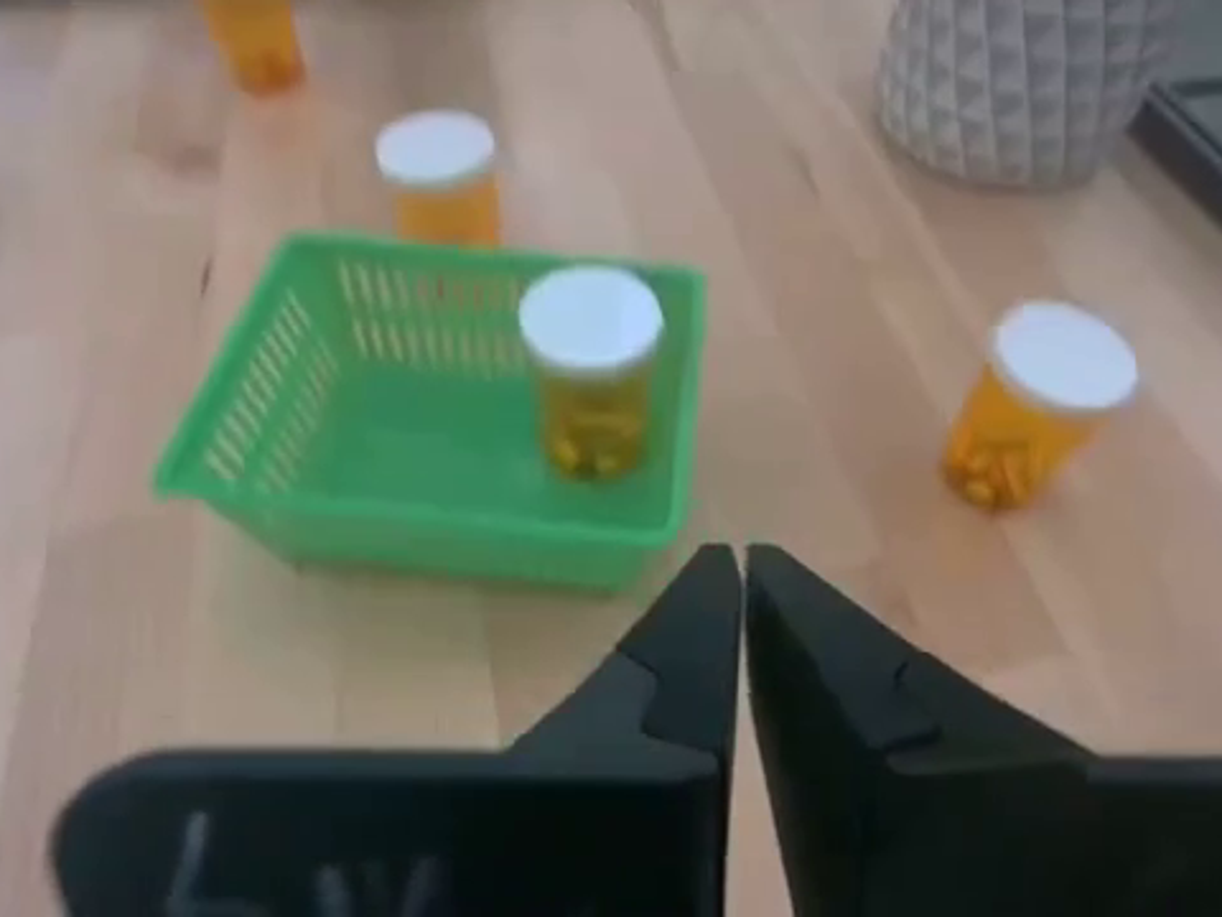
- Does the round white cap located at 434,143 have a width larger than 3 cm? Reply YES or NO.
- YES.
- The slotted green plastic basket — depth in centimetres? A rough figure will do. Reply in plain English.
- That's 31 cm.
